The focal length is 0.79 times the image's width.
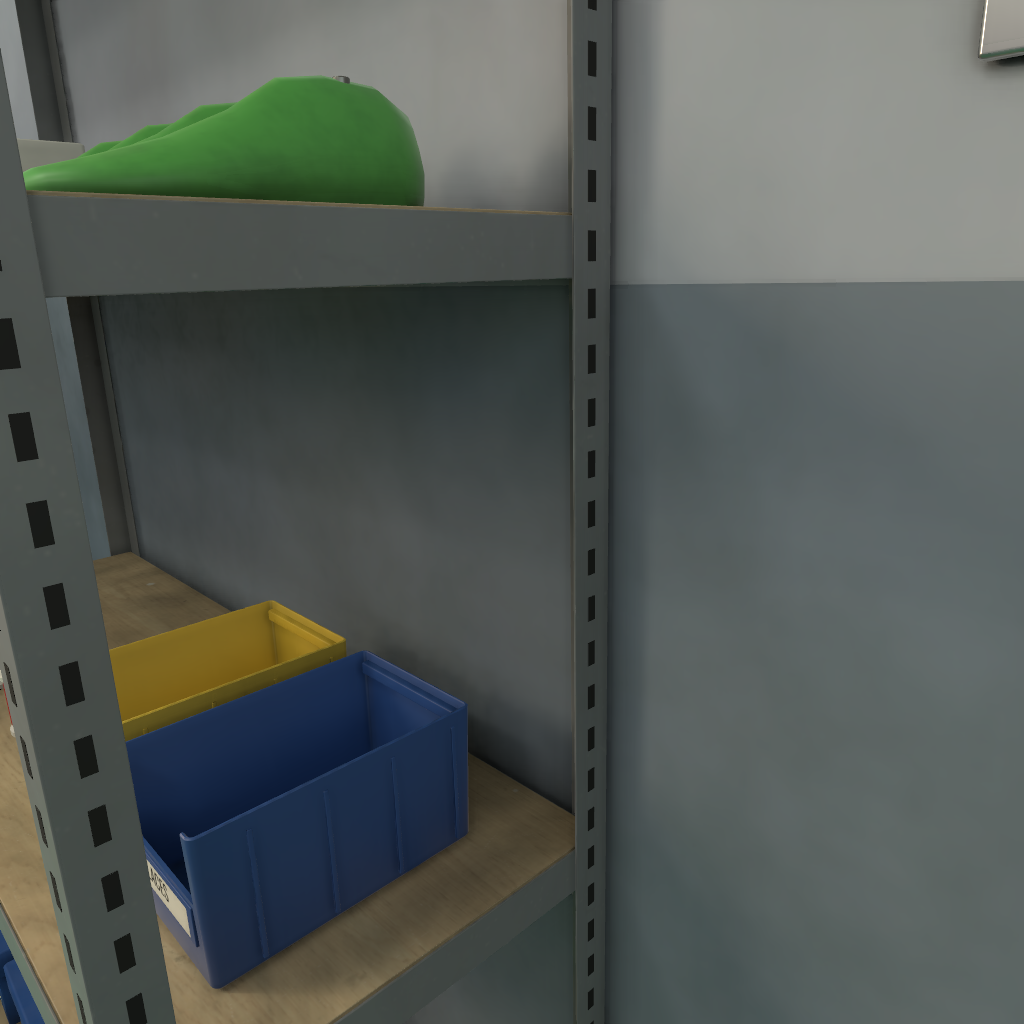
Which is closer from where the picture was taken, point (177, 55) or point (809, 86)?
point (809, 86)

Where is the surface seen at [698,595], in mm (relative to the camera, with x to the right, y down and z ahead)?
(133, 59, 582)

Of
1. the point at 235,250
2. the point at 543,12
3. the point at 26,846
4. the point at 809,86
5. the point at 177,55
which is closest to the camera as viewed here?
the point at 235,250

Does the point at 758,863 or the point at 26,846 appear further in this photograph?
the point at 26,846

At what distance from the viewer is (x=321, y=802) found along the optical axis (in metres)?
0.58

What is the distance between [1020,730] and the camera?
0.45m

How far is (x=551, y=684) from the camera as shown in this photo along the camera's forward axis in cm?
71.9

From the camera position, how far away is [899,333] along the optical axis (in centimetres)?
44.6

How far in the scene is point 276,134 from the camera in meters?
0.49

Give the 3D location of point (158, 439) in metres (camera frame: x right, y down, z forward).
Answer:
(-0.548, -0.112, 1.271)

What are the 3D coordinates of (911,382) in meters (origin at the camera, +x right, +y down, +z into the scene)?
(0.218, -0.071, 0.447)

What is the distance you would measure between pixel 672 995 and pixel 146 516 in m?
1.10

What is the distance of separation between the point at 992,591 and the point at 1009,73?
256 millimetres

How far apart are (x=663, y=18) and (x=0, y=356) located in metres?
0.42

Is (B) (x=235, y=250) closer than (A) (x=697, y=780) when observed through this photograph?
Yes

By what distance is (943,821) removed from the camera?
1.598 feet

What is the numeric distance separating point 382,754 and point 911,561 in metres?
0.39

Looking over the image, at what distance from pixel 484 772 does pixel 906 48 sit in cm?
65.3

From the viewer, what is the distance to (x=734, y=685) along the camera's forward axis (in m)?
0.58

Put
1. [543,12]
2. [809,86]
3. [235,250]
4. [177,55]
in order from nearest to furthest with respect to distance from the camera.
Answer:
[235,250] → [809,86] → [543,12] → [177,55]

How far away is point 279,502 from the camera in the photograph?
1021mm

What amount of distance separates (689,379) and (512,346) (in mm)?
171

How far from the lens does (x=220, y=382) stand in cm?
106.9
